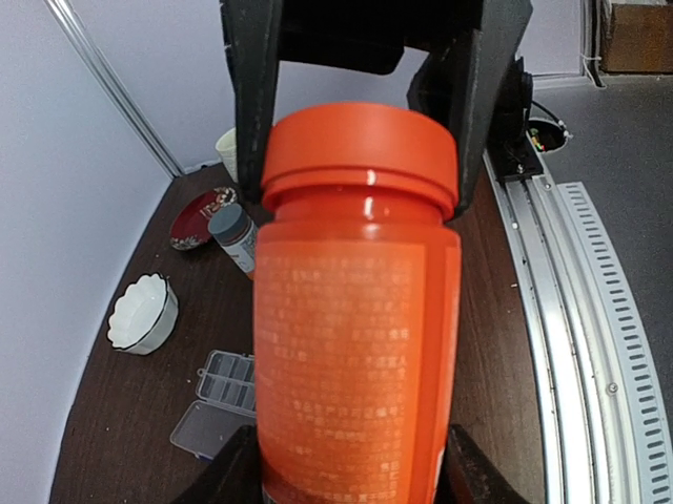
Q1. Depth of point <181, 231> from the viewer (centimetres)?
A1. Roughly 62.7 centimetres.

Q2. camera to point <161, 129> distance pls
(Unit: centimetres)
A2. Roughly 77.4 centimetres.

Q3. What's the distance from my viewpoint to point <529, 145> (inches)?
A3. Roughly 18.4 inches.

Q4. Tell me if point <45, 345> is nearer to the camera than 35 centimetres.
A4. No.

